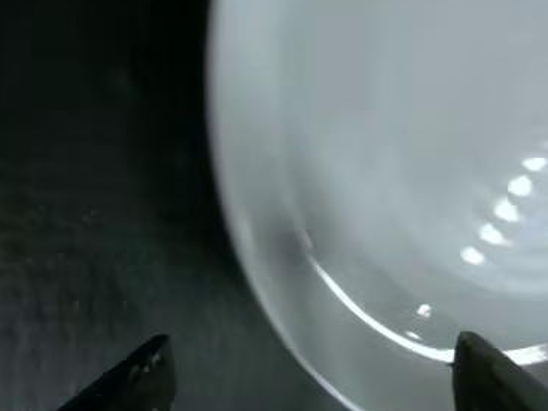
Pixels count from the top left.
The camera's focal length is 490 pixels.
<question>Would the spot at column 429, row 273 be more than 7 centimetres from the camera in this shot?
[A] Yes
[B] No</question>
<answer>[A] Yes</answer>
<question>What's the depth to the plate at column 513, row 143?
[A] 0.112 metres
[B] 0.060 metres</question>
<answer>[A] 0.112 metres</answer>
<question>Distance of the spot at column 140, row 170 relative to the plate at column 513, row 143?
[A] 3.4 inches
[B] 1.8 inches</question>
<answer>[A] 3.4 inches</answer>
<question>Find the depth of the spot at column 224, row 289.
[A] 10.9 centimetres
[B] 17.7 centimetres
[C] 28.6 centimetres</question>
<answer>[A] 10.9 centimetres</answer>
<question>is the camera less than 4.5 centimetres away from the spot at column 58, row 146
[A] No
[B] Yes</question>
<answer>[A] No</answer>
